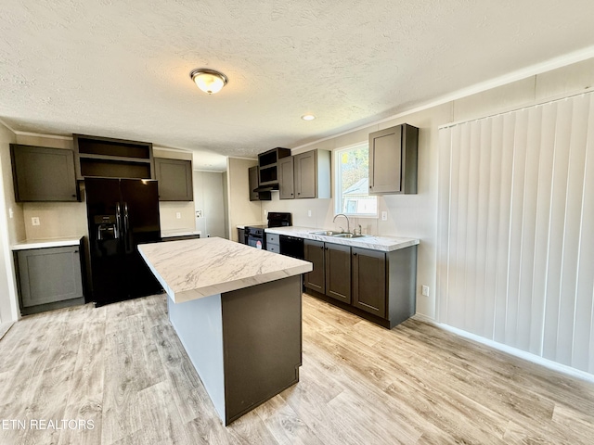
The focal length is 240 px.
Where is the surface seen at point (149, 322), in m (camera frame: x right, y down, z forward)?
(-1.69, 1.15, 2.80)

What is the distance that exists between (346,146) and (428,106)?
121 centimetres

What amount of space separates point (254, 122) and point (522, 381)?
356 centimetres

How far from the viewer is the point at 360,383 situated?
1.79 m

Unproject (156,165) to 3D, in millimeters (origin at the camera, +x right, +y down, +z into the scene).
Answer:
(-2346, -952, 4055)

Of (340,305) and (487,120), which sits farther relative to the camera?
(340,305)

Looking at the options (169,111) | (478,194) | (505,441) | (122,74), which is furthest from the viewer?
(169,111)

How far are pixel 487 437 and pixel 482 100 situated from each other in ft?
8.42

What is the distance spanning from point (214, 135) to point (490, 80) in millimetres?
3316

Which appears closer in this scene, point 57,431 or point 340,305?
point 57,431

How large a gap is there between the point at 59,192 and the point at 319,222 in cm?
378

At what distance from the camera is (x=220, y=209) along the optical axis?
25.2 ft

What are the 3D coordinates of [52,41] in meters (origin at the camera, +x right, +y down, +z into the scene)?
(-1.51, -1.12, 1.50)

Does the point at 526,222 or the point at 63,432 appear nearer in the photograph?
the point at 63,432

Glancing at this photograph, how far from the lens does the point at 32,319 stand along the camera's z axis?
9.60 ft

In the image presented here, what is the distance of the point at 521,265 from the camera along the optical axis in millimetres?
2051

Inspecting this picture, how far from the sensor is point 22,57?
5.44ft

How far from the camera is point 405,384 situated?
1.77 m

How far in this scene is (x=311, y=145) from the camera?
14.0ft

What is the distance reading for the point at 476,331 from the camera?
7.67 ft

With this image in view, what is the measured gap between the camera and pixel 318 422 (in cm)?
147

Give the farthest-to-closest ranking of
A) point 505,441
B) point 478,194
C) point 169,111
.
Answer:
1. point 169,111
2. point 478,194
3. point 505,441

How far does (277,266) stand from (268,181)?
3.72 metres
